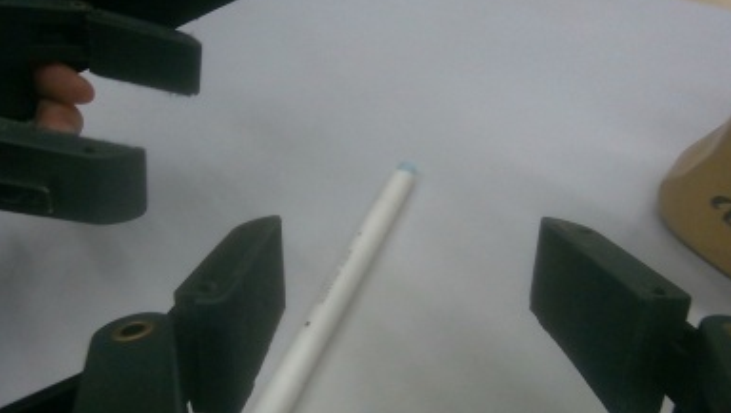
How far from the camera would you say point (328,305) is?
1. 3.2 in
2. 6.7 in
2. 6.7 in

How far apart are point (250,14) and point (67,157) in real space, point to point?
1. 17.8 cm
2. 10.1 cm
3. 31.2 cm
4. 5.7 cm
3. 31.2 cm

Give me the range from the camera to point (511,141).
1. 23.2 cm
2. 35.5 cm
1. 23.2 cm

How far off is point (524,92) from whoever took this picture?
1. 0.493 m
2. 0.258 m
2. 0.258 m

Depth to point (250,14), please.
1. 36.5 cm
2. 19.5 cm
1. 36.5 cm

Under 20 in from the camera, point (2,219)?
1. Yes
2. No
1. Yes

